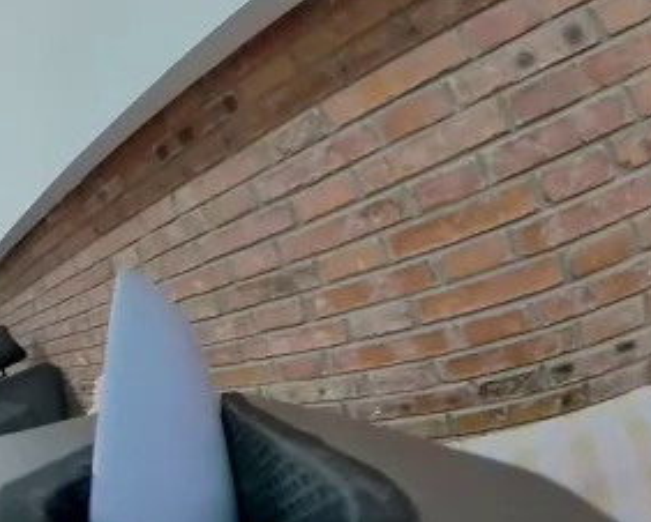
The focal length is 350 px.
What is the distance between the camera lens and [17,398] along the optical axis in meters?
0.962

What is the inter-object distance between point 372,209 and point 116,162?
0.612m

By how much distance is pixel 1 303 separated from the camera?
1.164 metres

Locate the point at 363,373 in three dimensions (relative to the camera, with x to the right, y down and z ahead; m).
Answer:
(0.079, 0.216, 0.699)

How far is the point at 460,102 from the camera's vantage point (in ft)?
1.689

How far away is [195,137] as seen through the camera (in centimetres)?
64.4

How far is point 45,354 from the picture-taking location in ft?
3.681

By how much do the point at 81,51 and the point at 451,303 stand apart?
2.677 feet

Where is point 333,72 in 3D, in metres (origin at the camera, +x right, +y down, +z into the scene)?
(0.028, -0.309, 0.545)

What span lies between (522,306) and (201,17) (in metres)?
0.673

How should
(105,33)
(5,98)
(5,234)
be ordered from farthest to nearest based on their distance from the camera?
(5,234) → (5,98) → (105,33)

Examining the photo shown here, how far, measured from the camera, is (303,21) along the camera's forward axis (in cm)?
52.7

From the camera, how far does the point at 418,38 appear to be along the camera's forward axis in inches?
19.58

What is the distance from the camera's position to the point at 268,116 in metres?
0.594

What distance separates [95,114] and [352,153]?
481 mm

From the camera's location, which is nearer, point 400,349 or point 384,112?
point 384,112

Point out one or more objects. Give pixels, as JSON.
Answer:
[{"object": "brick wall", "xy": [573, 206]}]

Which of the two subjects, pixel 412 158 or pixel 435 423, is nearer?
pixel 412 158
